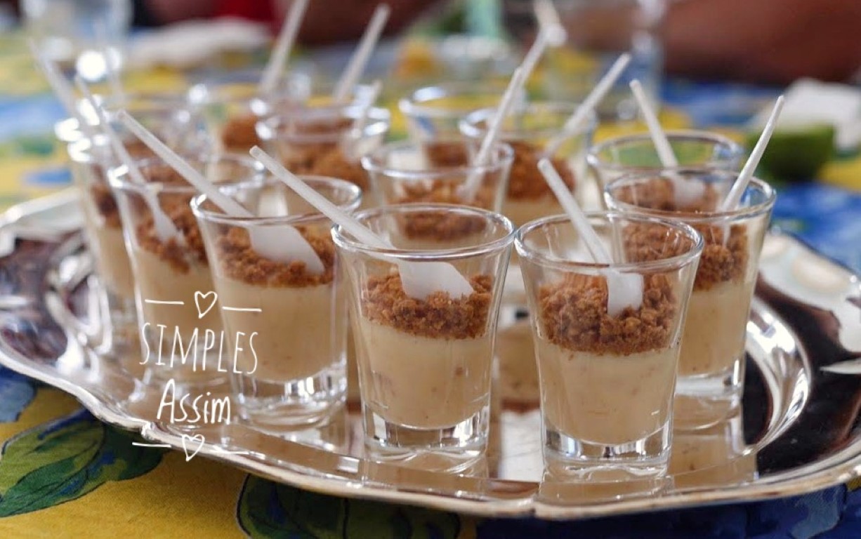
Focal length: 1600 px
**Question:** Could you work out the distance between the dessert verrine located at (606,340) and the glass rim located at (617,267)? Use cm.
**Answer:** Straight line: 2.1cm.

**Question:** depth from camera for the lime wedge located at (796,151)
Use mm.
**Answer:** The camera is 677mm from the lime wedge located at (796,151).

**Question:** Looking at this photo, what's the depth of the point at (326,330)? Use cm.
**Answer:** 46.8cm from the camera.

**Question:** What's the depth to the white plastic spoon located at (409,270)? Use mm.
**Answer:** Depth: 419mm.

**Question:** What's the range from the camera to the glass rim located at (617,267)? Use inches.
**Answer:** Close to 15.9in.

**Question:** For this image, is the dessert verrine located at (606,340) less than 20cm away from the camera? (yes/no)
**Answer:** No

